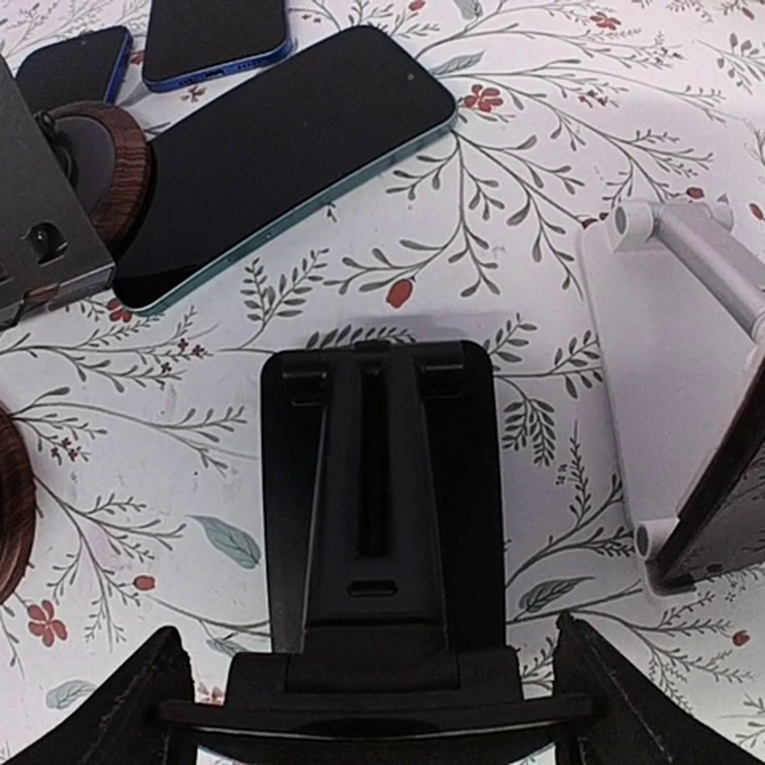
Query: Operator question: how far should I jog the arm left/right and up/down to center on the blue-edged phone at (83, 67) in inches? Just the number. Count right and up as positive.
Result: -5.4, +5.3
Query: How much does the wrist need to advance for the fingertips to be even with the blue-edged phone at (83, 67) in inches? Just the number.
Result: 7.5
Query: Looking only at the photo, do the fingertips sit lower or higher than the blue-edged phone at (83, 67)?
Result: lower
